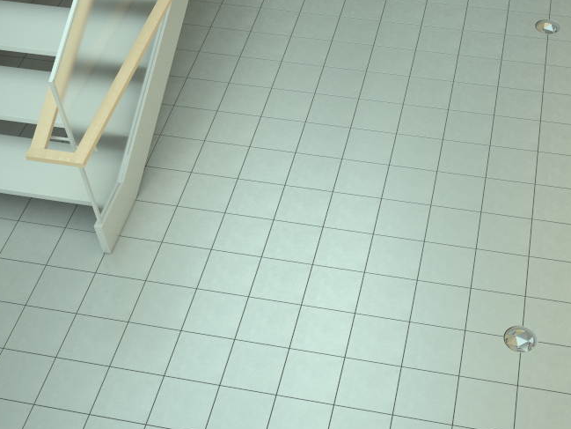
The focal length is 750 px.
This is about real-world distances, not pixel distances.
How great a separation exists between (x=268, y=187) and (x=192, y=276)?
884 millimetres

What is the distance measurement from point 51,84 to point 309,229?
171cm

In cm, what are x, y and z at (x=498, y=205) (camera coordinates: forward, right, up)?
(498, 137, 5)

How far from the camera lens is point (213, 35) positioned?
6.42 meters

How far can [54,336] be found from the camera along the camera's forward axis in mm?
4366

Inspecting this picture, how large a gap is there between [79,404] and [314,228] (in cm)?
183

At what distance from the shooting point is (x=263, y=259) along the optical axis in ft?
15.5

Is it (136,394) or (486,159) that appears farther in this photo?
(486,159)

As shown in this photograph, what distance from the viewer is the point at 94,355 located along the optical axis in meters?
4.25

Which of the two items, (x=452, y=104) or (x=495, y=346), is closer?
(x=495, y=346)

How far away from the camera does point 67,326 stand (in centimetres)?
441

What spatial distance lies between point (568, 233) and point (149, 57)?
9.47 ft

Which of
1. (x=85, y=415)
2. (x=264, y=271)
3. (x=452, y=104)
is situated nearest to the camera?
(x=85, y=415)

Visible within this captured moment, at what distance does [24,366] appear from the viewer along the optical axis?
4.21 m

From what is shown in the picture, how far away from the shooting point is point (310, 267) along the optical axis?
4.67m

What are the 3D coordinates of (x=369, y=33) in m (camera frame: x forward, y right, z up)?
(6.37, 0.66, 1.34)

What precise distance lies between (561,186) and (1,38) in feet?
12.6

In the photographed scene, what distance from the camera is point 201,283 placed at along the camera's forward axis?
461cm

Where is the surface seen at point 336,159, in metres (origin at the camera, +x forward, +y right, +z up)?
(5.36, 0.35, 0.35)

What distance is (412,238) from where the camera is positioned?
4.80 m

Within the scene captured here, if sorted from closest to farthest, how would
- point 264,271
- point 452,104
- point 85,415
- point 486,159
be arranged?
point 85,415, point 264,271, point 486,159, point 452,104

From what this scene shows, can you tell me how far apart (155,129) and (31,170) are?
943 millimetres

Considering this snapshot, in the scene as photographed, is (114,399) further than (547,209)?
No
